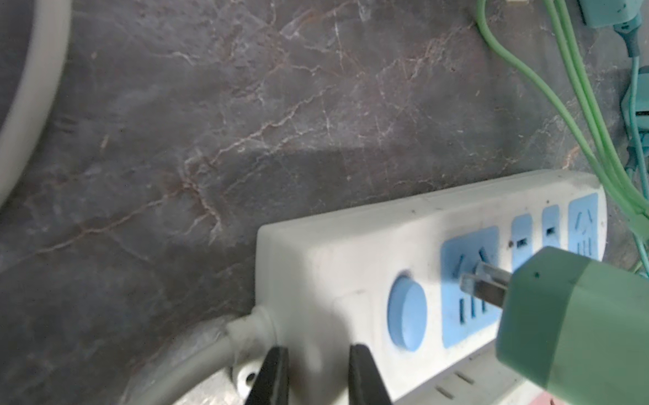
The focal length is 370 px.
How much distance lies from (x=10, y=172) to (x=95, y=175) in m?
0.016

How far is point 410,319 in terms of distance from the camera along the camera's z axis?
0.374 feet

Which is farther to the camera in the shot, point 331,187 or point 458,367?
point 458,367

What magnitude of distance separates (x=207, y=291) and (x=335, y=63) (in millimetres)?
80

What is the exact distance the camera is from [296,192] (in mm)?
121

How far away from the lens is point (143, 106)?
9.1cm

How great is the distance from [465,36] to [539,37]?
69 millimetres

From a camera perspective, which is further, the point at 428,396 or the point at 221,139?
the point at 428,396

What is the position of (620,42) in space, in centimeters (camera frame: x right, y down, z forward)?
(21.7, -11.1, 26.8)

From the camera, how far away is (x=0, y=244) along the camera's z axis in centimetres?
7.9

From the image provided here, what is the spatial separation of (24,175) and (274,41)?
0.072 meters

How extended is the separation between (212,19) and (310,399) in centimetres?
9.9

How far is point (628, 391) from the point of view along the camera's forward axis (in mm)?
98

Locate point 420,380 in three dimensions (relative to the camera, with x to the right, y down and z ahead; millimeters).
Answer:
(30, 52, 125)

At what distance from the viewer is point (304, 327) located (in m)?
0.098

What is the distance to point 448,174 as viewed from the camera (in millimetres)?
165

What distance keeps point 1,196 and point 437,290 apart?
0.118 m

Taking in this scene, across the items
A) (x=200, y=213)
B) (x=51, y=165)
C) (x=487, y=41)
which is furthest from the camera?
(x=487, y=41)

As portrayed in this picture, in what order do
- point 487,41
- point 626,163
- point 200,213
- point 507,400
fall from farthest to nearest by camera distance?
1. point 626,163
2. point 487,41
3. point 507,400
4. point 200,213

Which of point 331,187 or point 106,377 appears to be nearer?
point 106,377

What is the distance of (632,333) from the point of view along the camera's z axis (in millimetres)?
98

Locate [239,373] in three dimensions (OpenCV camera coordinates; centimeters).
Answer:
(-2.4, 4.5, 10.9)

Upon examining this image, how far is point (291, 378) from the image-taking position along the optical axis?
103mm
